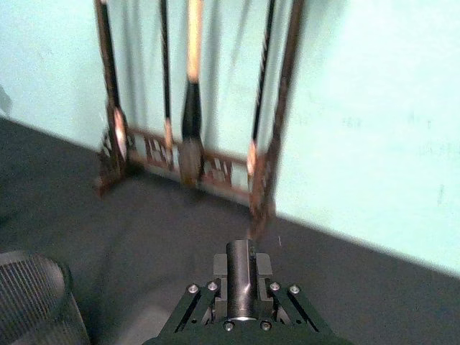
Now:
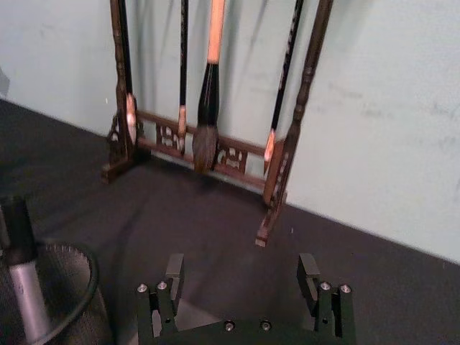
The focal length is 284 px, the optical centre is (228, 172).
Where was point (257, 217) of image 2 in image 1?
[244, 228]
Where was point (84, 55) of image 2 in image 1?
[79, 74]
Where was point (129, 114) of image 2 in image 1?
[118, 129]
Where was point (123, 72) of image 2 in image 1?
[111, 90]
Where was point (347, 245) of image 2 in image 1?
[334, 254]
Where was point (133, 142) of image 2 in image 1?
[123, 156]
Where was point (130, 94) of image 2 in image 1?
[118, 109]
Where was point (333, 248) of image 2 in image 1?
[320, 257]
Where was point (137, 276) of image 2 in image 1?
[122, 288]
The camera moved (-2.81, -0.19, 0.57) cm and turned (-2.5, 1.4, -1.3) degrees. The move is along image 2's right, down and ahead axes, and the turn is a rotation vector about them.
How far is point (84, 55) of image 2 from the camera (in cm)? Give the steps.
Same point in image 1: (79, 74)
Lens distortion: small
Without the rotation = (79, 74) rotated by (2.5, -1.4, 1.3) degrees = (70, 55)
Disparity in x = 70 - 84 = -14 px
Pixels from centre = 70 - 228 = -158 px
Depth = (focal length * move right - pixels from centre * move ahead) / disparity = (284 * (-2.81) - (-158) * 0.57) / (-14) = (-798.04 - (-90.06)) / (-14) = -707.98 / (-14) = 50.6 cm
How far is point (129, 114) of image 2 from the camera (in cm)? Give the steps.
Same point in image 1: (118, 129)
Lens distortion: small
Without the rotation = (118, 129) rotated by (2.5, -1.4, 1.3) degrees = (110, 113)
Disparity in x = 110 - 129 = -19 px
Pixels from centre = 110 - 228 = -118 px
Depth = (focal length * move right - pixels from centre * move ahead) / disparity = (284 * (-2.81) - (-118) * 0.57) / (-19) = (-798.04 - (-67.26)) / (-19) = -730.78 / (-19) = 38.5 cm
